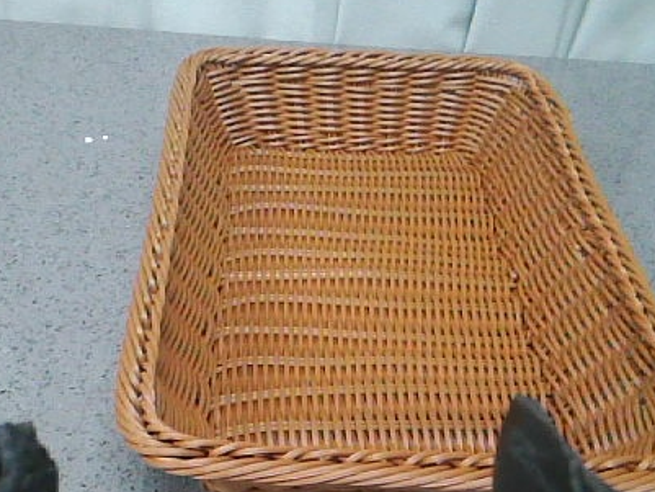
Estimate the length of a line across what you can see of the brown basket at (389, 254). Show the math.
Actual size ≈ 23.9 cm
Edge pixels: (141, 273), (641, 270)
Apparent size = √((641 - 141)² + (273 - 270)²) = 500 px
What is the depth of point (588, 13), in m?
0.688
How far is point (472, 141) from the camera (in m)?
0.553
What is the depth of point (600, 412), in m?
0.367
